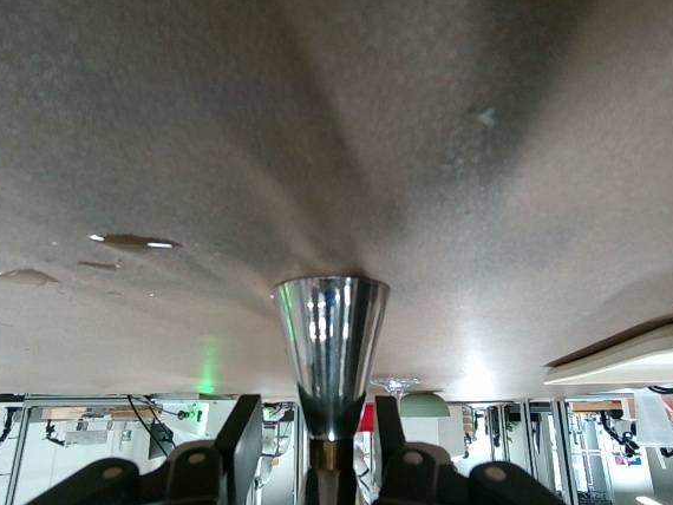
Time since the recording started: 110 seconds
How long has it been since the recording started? 110 seconds
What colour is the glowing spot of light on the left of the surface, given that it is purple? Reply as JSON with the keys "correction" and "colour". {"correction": "The spot of light is not purple.", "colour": "green"}
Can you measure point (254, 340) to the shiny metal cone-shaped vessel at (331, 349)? roughly 13.3 cm
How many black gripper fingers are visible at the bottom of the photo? Two fingers
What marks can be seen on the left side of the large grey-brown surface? There are a few irregular, shiny patches that look like wet spots.
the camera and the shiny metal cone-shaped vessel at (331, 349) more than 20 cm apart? No
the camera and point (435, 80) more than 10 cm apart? No
